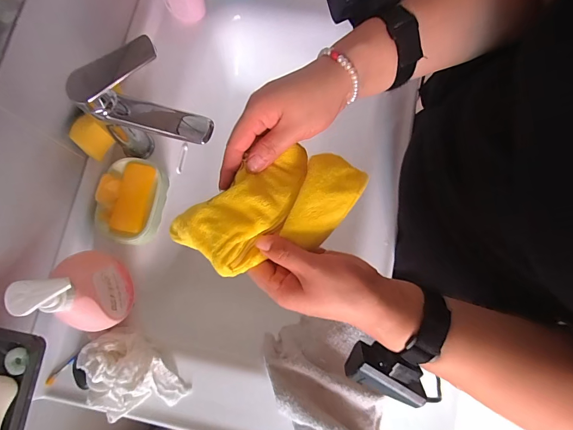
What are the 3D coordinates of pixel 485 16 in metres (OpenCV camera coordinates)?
(0.178, -0.180, 0.318)

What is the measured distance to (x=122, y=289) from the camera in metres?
0.48

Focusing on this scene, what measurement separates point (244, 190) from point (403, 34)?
19.7 cm

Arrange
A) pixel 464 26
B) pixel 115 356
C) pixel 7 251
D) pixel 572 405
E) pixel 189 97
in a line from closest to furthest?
pixel 572 405 < pixel 464 26 < pixel 7 251 < pixel 115 356 < pixel 189 97

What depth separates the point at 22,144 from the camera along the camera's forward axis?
0.40m

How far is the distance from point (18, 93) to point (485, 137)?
0.57 meters

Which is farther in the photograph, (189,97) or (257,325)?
(189,97)

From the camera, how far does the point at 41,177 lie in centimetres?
44.3

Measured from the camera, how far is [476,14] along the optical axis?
1.037ft

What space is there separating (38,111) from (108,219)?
17.9cm

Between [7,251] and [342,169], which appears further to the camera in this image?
[7,251]

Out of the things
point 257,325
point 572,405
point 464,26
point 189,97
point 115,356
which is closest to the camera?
point 572,405

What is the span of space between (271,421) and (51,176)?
1.551 feet

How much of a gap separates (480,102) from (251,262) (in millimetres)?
278

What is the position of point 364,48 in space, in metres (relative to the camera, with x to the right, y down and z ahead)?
(0.067, -0.144, 0.297)

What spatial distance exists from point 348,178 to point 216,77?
0.47 meters

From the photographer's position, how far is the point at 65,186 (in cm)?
49.0

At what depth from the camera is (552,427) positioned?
292 millimetres

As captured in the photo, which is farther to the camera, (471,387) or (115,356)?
(115,356)

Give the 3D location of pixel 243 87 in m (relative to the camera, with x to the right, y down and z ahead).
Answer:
(-0.089, -0.260, 0.687)

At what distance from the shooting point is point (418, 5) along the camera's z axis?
31.0 centimetres

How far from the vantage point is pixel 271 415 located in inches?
19.50

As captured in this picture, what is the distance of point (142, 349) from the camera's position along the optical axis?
0.47m
